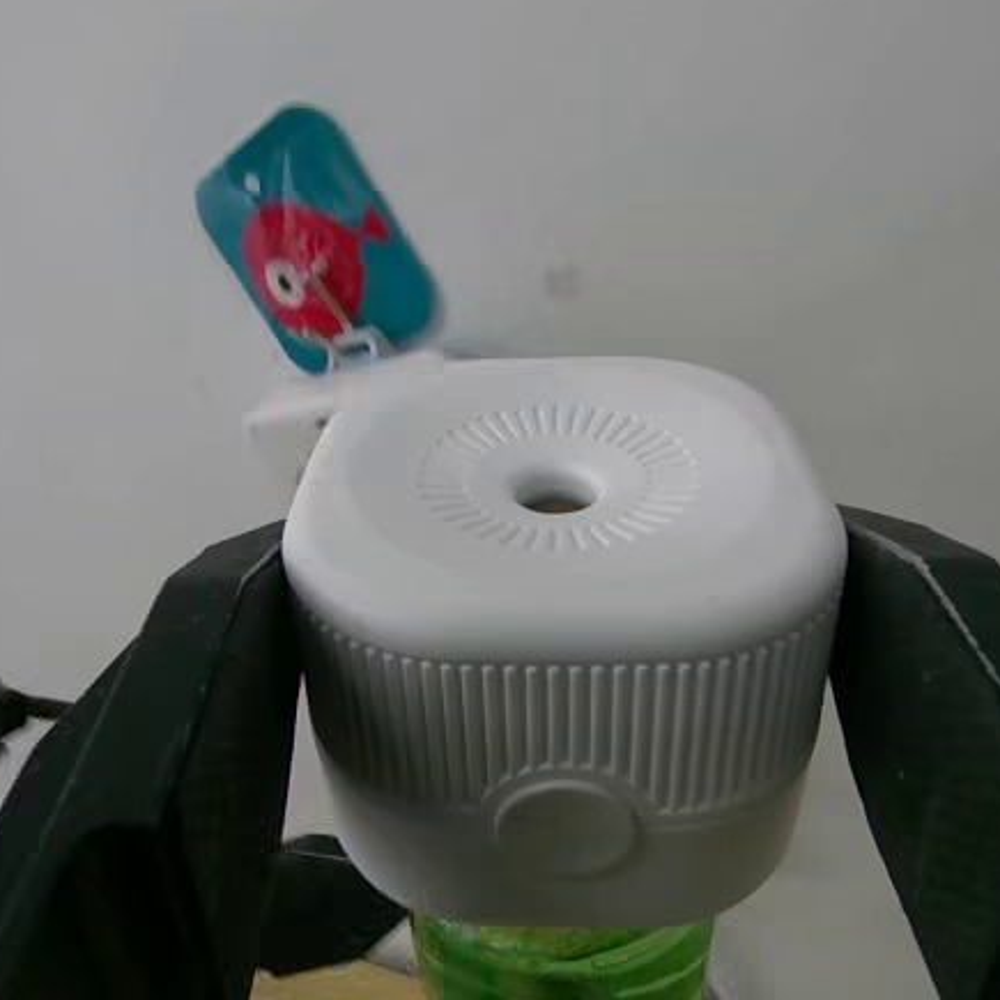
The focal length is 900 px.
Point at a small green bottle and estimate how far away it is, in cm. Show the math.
Pixel: (467, 964)
Opposite edges: (416, 957), (705, 964)
Size in pixels = sqrt((705 - 416)^2 + (964 - 957)^2) = 289 px
Actual size ≈ 3.0 cm
Depth = focal length * actual size / size in pixels = 900 * 3.0 / 289 = 9.3 cm
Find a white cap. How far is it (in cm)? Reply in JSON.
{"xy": [564, 568], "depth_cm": 7.8}
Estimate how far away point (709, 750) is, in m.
0.077
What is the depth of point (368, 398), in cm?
11.2
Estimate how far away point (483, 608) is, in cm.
7.4
